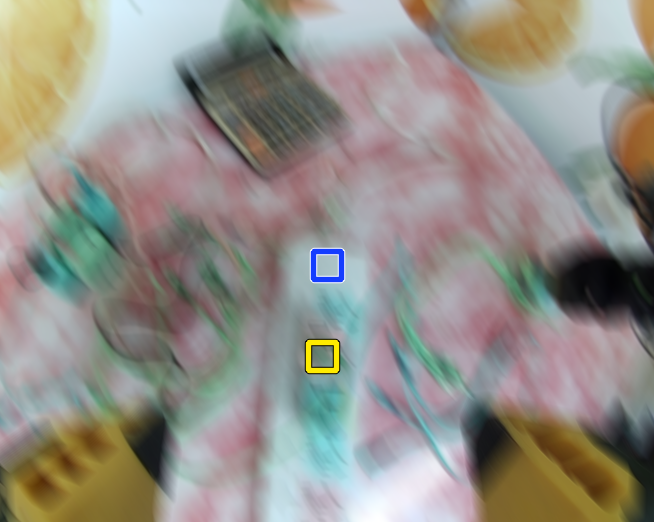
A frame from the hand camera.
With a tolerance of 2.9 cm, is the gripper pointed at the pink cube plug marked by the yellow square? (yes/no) No.
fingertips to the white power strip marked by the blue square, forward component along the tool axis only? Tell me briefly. Roughly 20.8 cm ahead of the tips.
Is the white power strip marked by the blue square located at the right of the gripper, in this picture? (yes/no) Yes.
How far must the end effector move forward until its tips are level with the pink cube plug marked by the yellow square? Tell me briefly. Around 10.2 cm forward.
